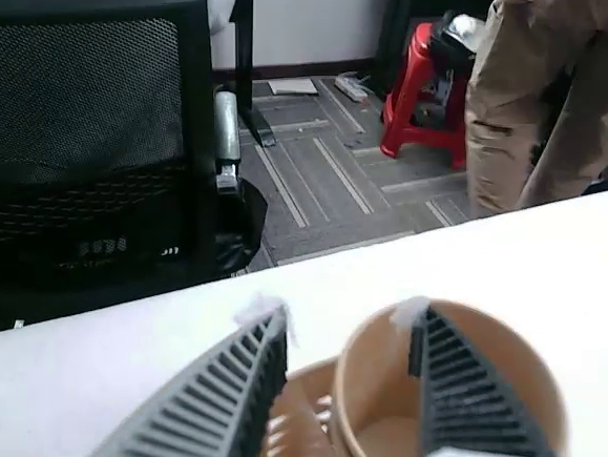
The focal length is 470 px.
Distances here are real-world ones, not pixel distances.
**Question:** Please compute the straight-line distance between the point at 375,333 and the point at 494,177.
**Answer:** My estimate is 1.2 m.

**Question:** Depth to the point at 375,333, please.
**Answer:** Somewhere near 0.2 m.

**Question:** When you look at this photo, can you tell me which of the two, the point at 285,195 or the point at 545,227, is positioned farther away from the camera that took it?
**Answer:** The point at 285,195, I'd say.

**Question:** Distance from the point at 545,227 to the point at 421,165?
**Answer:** It comes to 1.4 m.

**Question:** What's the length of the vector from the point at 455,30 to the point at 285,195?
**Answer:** About 0.8 m.

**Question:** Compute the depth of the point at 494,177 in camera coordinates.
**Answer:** It's roughly 1.3 m from the lens.

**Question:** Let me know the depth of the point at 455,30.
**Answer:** 1.6 m or so.

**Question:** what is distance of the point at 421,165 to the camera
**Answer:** It's about 1.8 m away.

